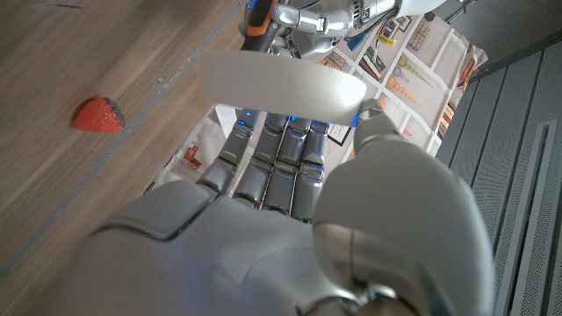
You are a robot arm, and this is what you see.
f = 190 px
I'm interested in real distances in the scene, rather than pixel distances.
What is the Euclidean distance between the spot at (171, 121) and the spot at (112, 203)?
about 214 millimeters
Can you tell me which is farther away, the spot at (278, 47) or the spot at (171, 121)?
the spot at (171, 121)
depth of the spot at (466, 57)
about 936 millimeters
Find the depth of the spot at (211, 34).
about 401 millimeters
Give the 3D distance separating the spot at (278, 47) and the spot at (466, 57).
about 1143 millimeters
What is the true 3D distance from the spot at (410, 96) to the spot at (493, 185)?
about 1000 millimeters
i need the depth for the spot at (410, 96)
about 841 millimeters
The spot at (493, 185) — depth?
about 1264 millimeters
